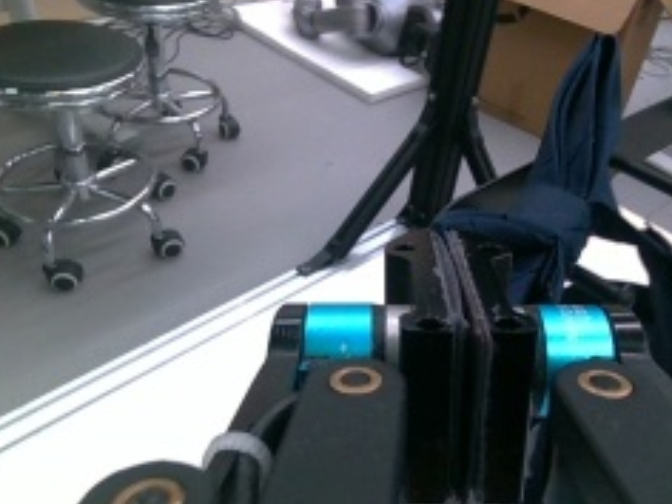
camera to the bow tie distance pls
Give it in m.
This photo doesn't show any bow tie.
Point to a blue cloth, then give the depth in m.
(576, 155), 0.16 metres
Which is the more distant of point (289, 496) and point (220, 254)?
It's point (220, 254).
